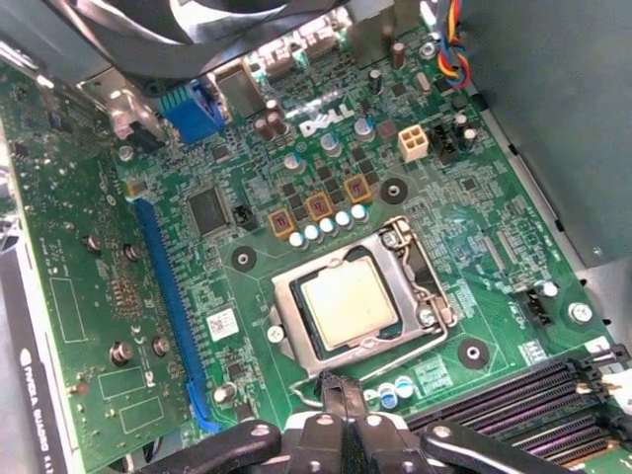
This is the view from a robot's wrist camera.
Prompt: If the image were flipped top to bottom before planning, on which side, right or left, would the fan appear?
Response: left

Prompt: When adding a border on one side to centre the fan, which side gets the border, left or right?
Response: left

